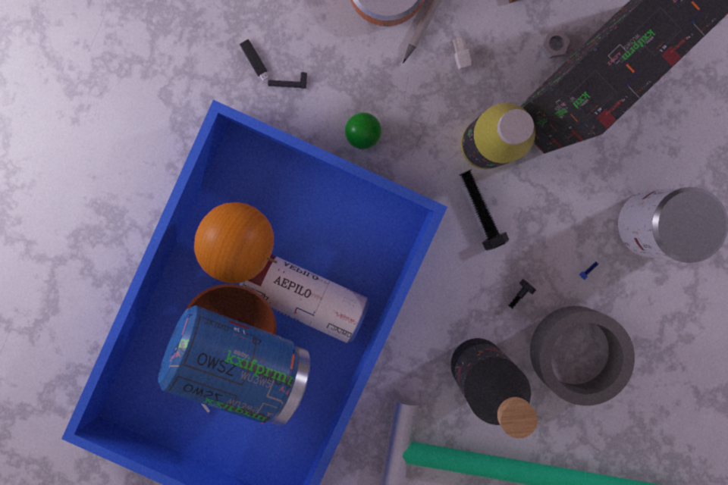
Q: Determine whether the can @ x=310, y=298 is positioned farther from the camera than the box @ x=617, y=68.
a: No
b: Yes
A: b
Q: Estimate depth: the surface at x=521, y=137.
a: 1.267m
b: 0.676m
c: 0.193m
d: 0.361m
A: b
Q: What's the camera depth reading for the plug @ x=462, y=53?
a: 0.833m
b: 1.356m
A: a
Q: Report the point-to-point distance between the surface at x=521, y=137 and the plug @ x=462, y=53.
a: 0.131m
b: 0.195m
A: b
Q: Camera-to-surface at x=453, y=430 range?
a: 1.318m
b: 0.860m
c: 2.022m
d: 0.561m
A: b
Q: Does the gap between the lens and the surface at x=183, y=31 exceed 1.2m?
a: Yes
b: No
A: b
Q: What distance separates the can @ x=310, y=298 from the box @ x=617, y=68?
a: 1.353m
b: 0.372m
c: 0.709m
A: b
